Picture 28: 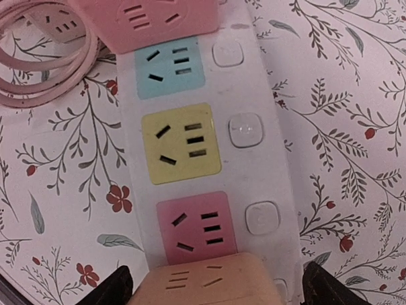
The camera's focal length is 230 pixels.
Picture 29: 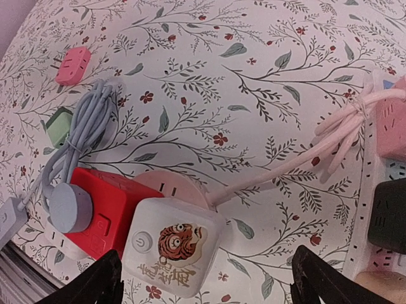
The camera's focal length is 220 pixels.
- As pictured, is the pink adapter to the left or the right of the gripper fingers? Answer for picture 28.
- left
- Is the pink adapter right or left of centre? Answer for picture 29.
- right
